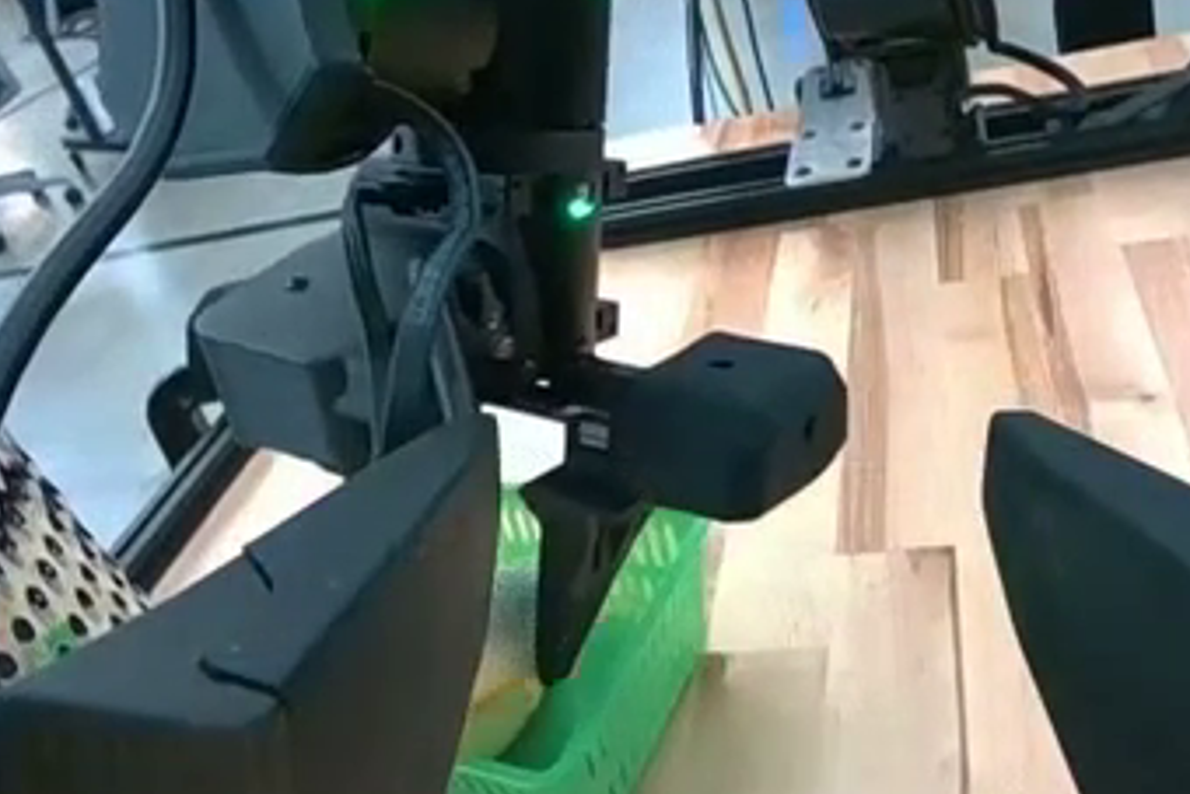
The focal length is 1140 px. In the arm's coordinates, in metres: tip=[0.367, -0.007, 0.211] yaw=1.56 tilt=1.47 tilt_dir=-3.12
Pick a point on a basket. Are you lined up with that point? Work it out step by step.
Basket: at (582, 701)
Where the gripper would land if it went straight down: below the image
Gap right in the image ≈ -0.085 m
Gap up in the image ≈ 0.158 m
Image right, in the arm's axes = (cos(yaw), sin(yaw)) = (cos(1.56), sin(1.56)) = (0.011, 1.000)
Image up, in the arm's axes = (-sin(yaw), cos(yaw)) = (-1.000, 0.011)
Move = gap right × image right + gap up × image up = -0.085 × (0.011, 1.000) + 0.158 × (-1.000, 0.011) = (-0.159, -0.083) m
Target = tip + move = (0.367, -0.007) + (-0.159, -0.083) = (0.208, -0.090) m
Distance to move = √((-0.159)² + (-0.083)²) = 0.179 m
Lined up (within 0.02 m)? 0.179 ≥ 0.02, so no
